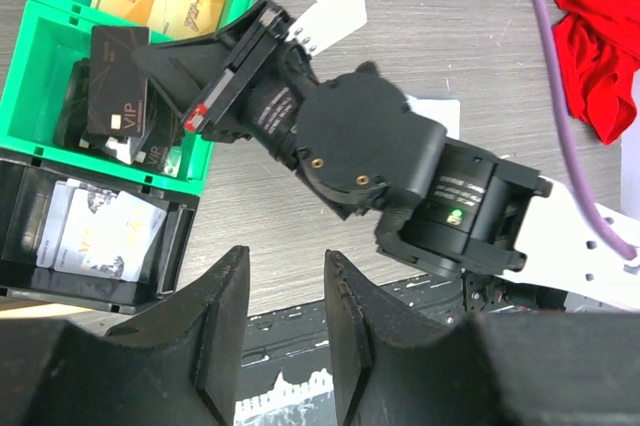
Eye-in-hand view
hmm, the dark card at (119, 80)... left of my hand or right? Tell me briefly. The dark card at (119, 80)? left.
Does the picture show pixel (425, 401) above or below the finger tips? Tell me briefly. Pixel (425, 401) appears below the finger tips in the picture.
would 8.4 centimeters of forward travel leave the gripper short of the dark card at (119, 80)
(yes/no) Yes.
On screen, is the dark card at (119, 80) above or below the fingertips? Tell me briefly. The dark card at (119, 80) appears above the fingertips in the image.
